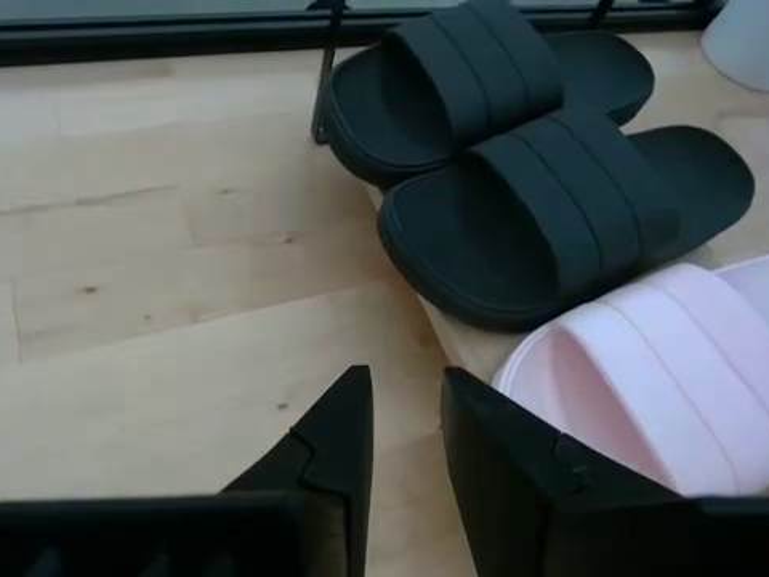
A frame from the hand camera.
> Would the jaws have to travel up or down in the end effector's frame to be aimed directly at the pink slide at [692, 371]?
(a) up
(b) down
b
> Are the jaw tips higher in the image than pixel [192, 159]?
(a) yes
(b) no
b
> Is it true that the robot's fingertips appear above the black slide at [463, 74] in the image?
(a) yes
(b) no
b
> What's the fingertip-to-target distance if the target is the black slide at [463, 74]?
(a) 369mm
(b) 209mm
b
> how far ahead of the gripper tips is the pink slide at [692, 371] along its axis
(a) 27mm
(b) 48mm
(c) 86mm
c
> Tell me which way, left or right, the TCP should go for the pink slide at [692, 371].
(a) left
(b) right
b
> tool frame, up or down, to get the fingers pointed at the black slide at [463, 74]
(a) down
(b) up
b
